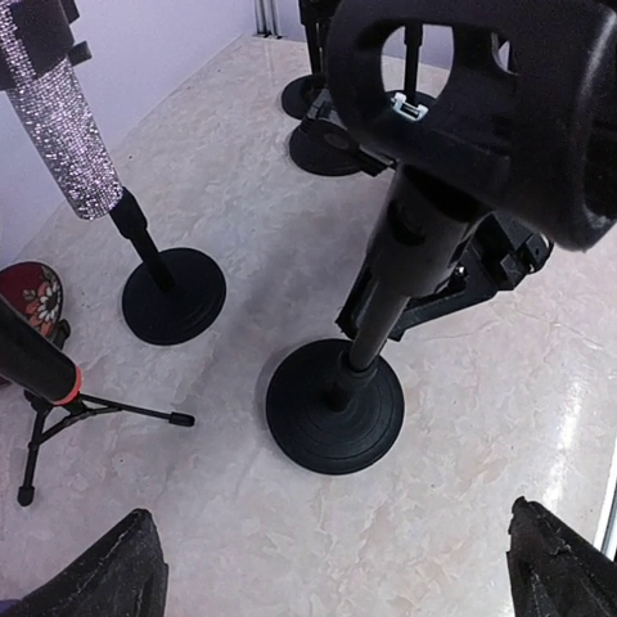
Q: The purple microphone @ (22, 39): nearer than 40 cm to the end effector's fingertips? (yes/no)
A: yes
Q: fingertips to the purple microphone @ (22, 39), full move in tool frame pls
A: left 14.4 cm, up 13.4 cm, forward 13.0 cm
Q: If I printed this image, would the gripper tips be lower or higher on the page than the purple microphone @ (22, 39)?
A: lower
